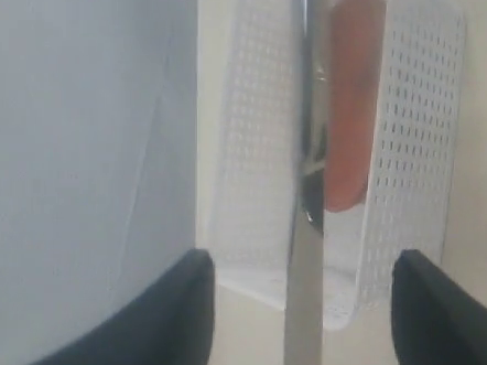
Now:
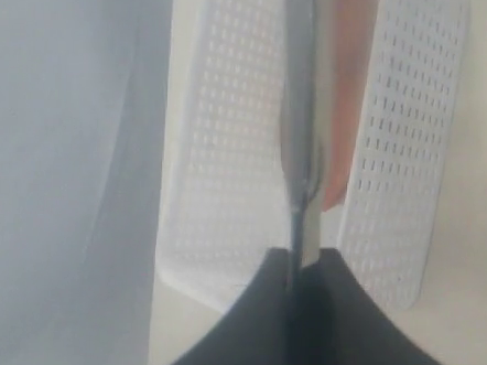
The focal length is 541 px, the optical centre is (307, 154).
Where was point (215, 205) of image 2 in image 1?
[250, 211]
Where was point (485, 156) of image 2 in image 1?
out of view
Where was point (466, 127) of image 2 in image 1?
[471, 126]
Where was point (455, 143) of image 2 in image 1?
[462, 142]
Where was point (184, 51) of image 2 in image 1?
[210, 73]
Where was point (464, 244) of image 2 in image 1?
[475, 230]
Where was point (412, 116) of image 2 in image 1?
[421, 120]
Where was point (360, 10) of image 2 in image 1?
[370, 29]
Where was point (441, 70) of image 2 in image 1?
[444, 77]
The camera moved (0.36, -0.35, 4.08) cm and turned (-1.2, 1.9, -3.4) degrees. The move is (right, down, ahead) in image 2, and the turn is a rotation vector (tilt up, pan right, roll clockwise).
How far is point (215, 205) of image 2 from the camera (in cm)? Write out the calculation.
Match in image 1: (250, 211)
Lens distortion: small
Corrected for the turn = (250, 211) rotated by (1.2, -1.9, 3.4) degrees = (229, 196)
Disparity in x = 229 − 215 = 14 px
Pixels from centre = 229 − 307 = -78 px
Depth = (focal length × move right − pixels from centre × move ahead) ÷ disparity = (541 × 0.36 − (-78) × 4.08) ÷ 14 = (194.76 − (-318.24)) ÷ 14 = 513 ÷ 14 = 36.6 cm
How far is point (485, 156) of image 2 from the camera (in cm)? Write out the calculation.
Match in image 1: out of view, so can't triangulate
Depth by eye ≈ 29.8 cm
